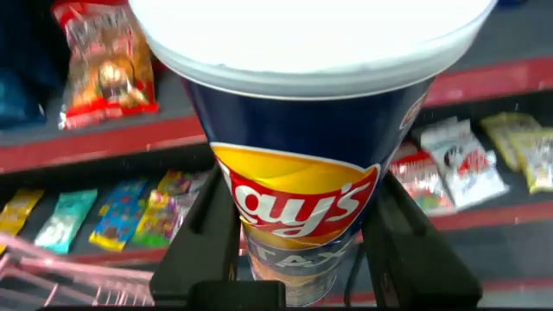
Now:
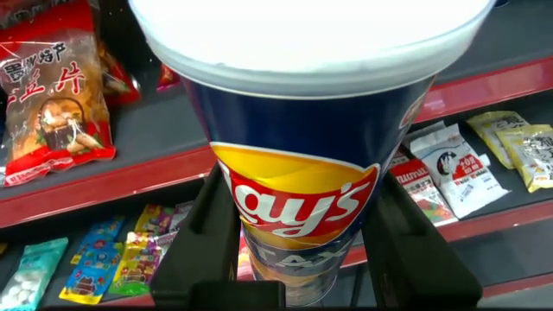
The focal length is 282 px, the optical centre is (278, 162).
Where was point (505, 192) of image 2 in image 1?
[507, 189]
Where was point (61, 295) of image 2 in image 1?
[91, 238]
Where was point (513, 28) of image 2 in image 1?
[525, 29]
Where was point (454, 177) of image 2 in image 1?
[458, 171]
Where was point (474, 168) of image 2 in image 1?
[480, 164]
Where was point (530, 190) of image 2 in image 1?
[532, 191]
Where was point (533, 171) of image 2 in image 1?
[537, 172]
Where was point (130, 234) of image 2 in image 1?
[152, 193]
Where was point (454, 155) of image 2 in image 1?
[461, 150]
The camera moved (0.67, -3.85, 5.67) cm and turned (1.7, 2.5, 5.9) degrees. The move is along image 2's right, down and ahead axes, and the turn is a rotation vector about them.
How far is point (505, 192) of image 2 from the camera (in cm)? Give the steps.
In image 1: (507, 189)
Lens distortion: small
Corrected for the turn = (507, 189) rotated by (-1.7, -2.5, -5.9) degrees = (490, 174)
Disparity in y = 174 - 192 = -18 px
Pixels from centre = 174 - 162 = 12 px
Depth = (focal length * move down - pixels from centre * move ahead) / disparity = (282 * (-3.85) - 12 * 5.67) / (-18) = (-1085.7 - 68.04) / (-18) = -1153.74 / (-18) = 64.1 cm
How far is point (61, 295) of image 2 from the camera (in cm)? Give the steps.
In image 1: (91, 238)
Lens distortion: small
Corrected for the turn = (91, 238) rotated by (-1.7, -2.5, -5.9) degrees = (81, 270)
Disparity in y = 270 - 295 = -25 px
Pixels from centre = 270 - 162 = 108 px
Depth = (focal length * move down - pixels from centre * move ahead) / disparity = (282 * (-3.85) - 108 * 5.67) / (-25) = (-1085.7 - 612.36) / (-25) = -1698.06 / (-25) = 67.9 cm
